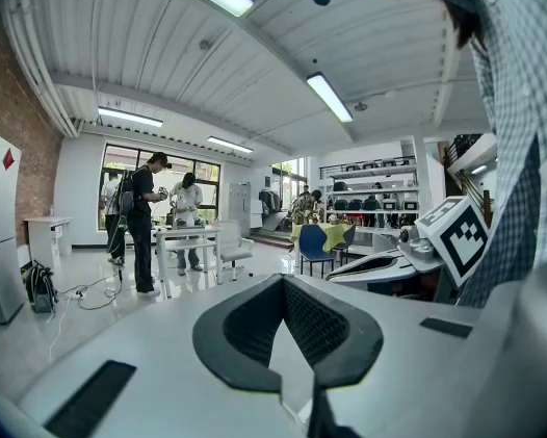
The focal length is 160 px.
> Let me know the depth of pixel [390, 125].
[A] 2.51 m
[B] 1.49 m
[A]
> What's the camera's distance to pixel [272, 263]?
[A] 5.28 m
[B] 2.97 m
[B]
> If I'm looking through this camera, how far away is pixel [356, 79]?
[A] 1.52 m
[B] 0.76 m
[A]
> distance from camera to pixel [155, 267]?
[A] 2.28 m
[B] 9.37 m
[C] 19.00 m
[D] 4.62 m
[A]
